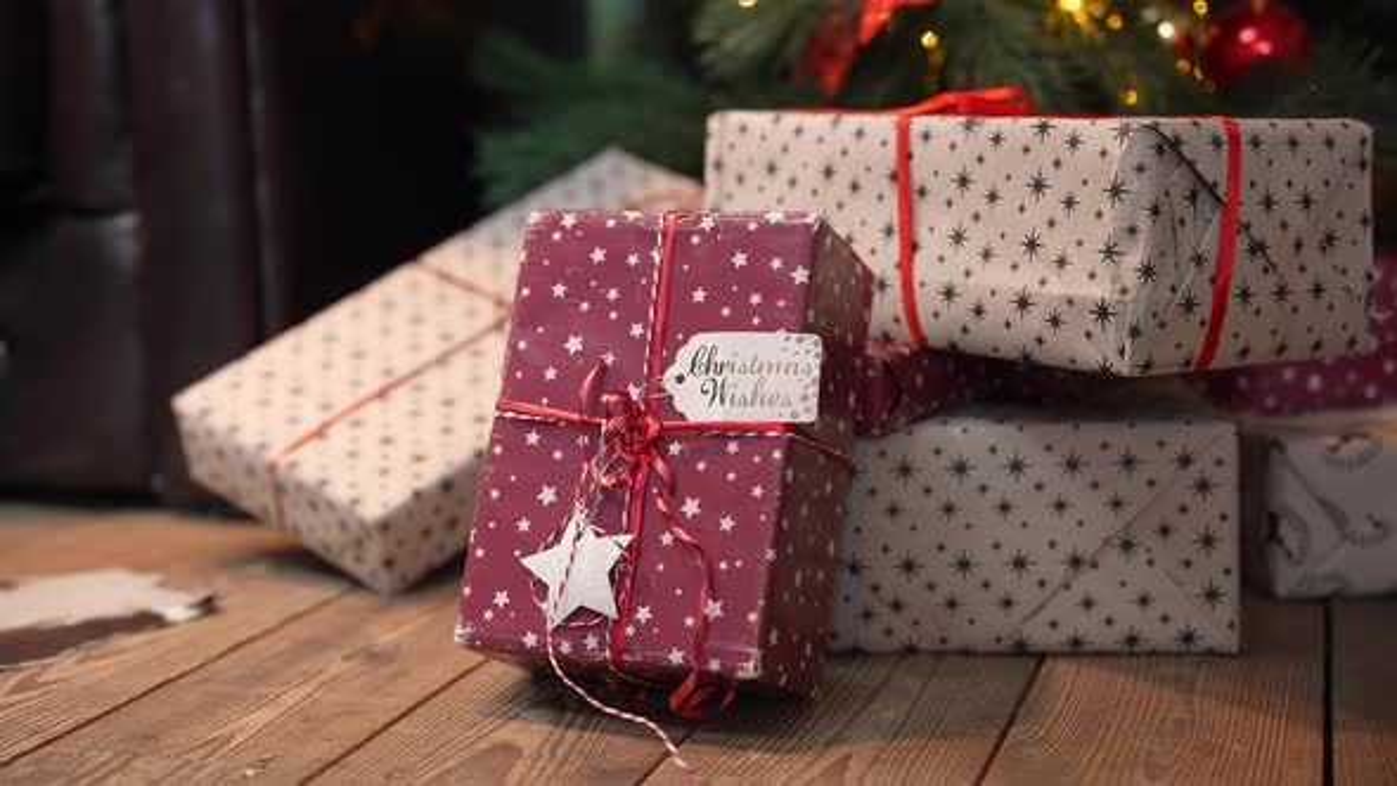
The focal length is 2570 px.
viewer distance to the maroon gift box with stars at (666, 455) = 1.2 m
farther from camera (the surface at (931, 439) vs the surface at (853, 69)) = The surface at (853, 69)
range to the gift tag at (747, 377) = 1.2 m
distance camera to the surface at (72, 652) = 1.3 m
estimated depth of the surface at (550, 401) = 1.2 m
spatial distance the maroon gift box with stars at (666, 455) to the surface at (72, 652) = 0.3 m
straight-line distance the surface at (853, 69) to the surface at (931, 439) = 0.4 m
